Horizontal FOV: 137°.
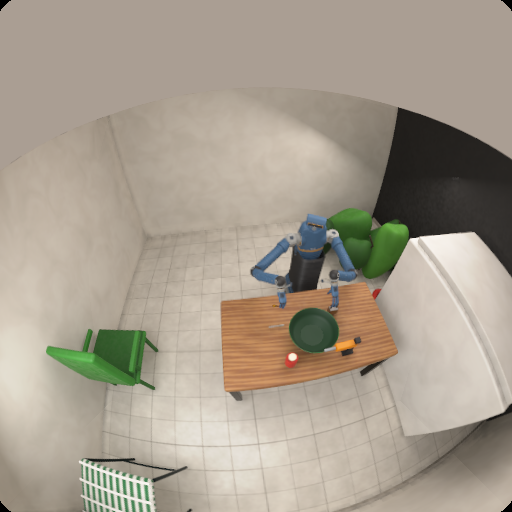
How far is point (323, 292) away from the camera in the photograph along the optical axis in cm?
210.3

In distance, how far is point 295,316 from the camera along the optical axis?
1807 millimetres

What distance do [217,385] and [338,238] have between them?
2.15 meters

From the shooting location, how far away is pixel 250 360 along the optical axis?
5.330 feet

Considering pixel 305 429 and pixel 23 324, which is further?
pixel 305 429

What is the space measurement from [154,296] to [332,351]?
2.66m

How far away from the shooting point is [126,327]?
2.62 m

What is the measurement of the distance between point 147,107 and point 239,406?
166.08 inches

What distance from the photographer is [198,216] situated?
3.96 metres

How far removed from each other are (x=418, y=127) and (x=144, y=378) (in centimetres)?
551.3

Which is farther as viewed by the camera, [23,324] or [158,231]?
[158,231]

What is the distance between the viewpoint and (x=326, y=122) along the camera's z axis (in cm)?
293.1

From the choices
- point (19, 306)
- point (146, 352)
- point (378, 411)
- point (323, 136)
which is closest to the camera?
point (19, 306)

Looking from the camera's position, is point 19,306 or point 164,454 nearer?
point 19,306

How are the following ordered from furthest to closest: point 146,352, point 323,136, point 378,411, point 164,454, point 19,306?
point 323,136 → point 146,352 → point 378,411 → point 164,454 → point 19,306

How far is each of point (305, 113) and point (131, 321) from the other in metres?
4.18

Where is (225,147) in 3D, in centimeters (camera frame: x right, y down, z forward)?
(-49.0, -174.5, 311.2)

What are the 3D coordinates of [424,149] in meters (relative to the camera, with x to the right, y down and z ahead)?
(2.749, -1.737, 2.411)

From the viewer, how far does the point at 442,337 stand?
1233 mm

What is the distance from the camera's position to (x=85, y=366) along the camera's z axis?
1207 millimetres

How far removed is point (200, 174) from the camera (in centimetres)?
338.0

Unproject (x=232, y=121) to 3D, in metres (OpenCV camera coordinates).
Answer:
(-0.361, -2.066, 2.824)

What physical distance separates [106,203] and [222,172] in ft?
6.45
